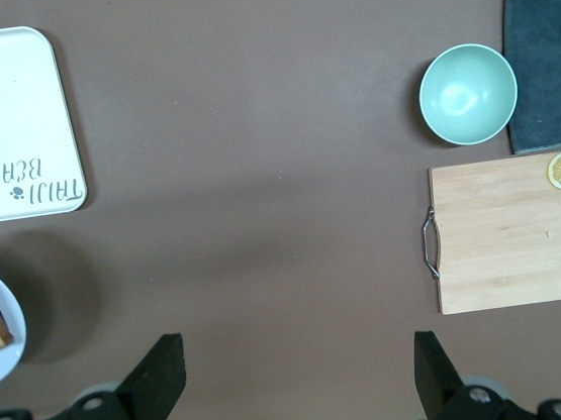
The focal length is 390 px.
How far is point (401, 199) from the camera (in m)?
0.601
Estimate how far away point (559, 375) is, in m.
0.654
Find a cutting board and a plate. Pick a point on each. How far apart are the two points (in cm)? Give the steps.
Cutting board: at (516, 232), depth ~ 60.3 cm
Plate: at (41, 174), depth ~ 58.1 cm
Difference across the image ~ 72.6 cm
Depth difference = 60.3 - 58.1 = 2.2 cm
Distance = sqrt(difference across the image**2 + depth difference**2) = sqrt(72.6**2 + 2.2**2) = 72.6 cm
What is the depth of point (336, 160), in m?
0.589
